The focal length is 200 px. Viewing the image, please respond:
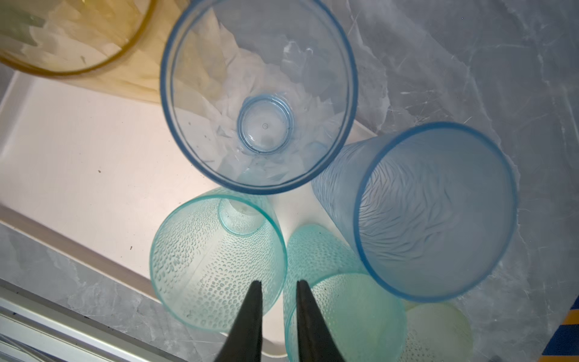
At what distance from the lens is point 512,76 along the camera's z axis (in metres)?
0.243

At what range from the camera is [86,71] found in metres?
0.080

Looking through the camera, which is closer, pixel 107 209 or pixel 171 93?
pixel 171 93

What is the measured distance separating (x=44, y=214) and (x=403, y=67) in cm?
42.2

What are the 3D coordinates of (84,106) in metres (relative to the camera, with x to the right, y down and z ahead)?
(-0.202, -0.066, 0.208)

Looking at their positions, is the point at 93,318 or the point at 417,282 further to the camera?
the point at 93,318

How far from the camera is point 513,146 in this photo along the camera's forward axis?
0.253m

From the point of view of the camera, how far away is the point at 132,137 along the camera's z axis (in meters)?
0.214

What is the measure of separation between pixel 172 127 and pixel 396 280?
13.0 centimetres

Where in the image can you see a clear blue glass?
(259, 94)

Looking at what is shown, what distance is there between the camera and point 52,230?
21.8cm

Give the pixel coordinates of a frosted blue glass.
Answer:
[435,209]

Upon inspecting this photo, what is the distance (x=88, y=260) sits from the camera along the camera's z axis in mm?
216

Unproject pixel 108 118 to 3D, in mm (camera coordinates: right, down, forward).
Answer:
(-180, -55, 210)

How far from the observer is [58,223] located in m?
0.218

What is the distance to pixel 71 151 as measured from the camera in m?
0.211

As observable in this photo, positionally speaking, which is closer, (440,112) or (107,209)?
(107,209)

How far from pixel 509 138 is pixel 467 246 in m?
0.240

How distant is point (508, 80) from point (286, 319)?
1.147ft
